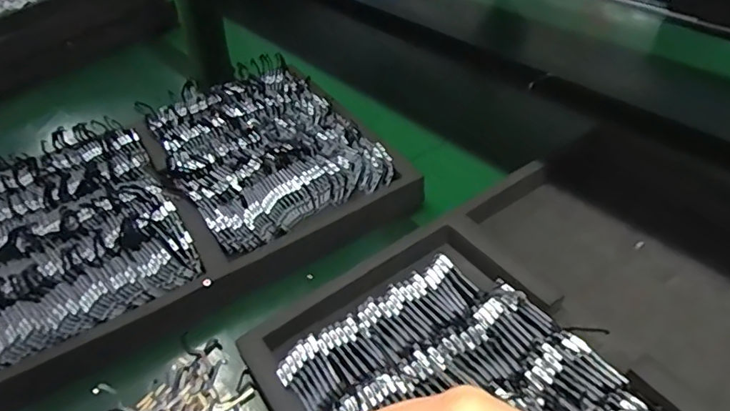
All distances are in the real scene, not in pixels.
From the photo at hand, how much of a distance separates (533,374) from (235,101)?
44.7cm

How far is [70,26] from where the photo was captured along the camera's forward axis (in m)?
0.780

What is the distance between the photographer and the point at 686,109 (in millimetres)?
924

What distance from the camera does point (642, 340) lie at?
412mm

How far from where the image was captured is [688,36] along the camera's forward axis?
0.876 m

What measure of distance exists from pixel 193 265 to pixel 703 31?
856 mm

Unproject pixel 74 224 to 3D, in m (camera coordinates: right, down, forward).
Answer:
(-0.285, 0.019, 0.483)

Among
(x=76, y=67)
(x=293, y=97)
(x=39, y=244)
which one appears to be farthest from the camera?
(x=76, y=67)

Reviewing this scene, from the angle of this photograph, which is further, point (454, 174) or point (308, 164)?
point (454, 174)

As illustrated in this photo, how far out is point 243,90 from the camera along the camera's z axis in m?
0.637

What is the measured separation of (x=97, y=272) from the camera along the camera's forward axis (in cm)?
44.4

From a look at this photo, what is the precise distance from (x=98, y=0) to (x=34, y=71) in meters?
0.164

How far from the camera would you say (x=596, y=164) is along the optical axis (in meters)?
0.590

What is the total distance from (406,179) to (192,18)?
18.46 inches

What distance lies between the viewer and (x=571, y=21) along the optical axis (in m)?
1.040

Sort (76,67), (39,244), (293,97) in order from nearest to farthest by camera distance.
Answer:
(39,244)
(293,97)
(76,67)

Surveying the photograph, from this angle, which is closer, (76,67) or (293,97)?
(293,97)

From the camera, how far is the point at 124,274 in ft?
1.419

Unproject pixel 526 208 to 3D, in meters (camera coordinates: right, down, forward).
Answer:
(0.151, 0.002, 0.511)

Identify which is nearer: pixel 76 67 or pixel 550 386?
pixel 550 386

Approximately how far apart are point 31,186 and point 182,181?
0.168m

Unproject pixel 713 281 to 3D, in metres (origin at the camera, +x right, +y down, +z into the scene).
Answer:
(0.274, 0.059, 0.446)

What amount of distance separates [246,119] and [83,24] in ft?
1.425
